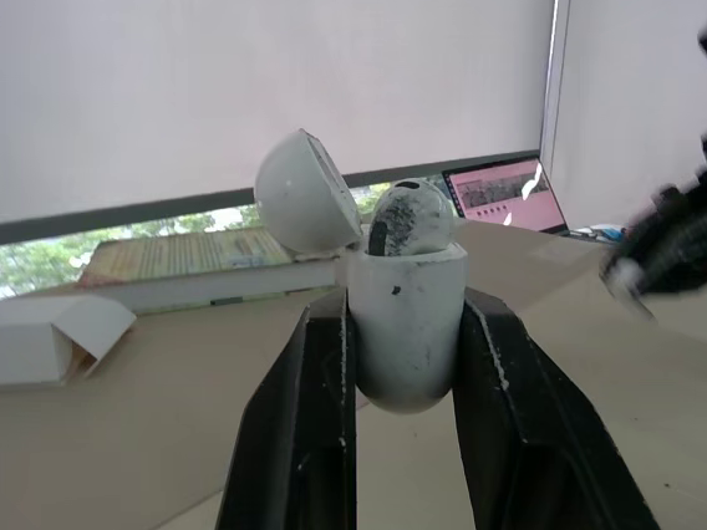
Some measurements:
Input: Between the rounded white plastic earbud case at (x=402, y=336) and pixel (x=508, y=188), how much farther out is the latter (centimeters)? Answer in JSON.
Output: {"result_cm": 104.1}
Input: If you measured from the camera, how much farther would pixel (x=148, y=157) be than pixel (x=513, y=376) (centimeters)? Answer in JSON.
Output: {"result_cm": 65.0}
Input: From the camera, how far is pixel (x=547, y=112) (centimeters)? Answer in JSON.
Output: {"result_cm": 128.5}
